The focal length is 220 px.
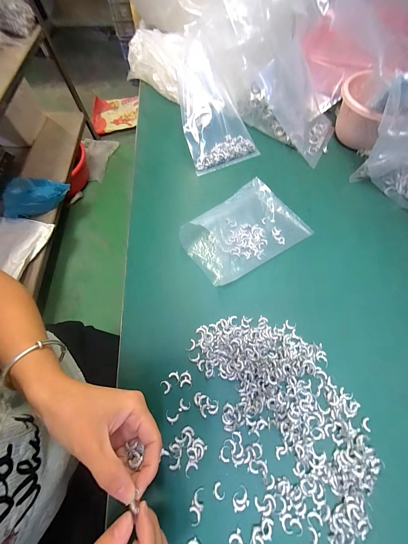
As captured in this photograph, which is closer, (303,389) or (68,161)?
(303,389)

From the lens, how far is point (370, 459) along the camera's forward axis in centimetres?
25.1

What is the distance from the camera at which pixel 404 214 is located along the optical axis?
398 millimetres

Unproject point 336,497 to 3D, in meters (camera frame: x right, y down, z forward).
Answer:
(0.141, 0.239, 0.236)

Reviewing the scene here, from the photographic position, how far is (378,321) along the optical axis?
357 millimetres

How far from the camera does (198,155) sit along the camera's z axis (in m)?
0.438

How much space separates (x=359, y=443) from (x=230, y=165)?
0.473 m

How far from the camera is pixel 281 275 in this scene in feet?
1.231

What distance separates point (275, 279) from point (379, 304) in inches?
6.71

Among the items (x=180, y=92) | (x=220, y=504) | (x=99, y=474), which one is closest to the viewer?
(x=99, y=474)

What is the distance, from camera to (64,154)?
3.988 ft

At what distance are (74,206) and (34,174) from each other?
23.3 cm

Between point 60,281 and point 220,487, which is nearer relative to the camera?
point 220,487

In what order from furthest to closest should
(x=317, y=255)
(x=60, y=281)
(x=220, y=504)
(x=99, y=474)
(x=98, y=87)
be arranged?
1. (x=98, y=87)
2. (x=60, y=281)
3. (x=317, y=255)
4. (x=220, y=504)
5. (x=99, y=474)

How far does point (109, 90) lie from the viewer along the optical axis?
1.807 m

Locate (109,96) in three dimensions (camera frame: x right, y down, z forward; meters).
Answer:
(-0.782, -1.456, 1.838)

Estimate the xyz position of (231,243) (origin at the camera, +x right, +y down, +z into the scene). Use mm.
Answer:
(45, -47, 369)

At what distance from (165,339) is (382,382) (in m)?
0.328

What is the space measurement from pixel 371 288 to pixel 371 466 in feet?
0.799

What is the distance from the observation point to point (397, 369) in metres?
0.330

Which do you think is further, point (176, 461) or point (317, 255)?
point (317, 255)

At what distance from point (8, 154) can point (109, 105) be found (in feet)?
2.952

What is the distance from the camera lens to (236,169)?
17.72 inches
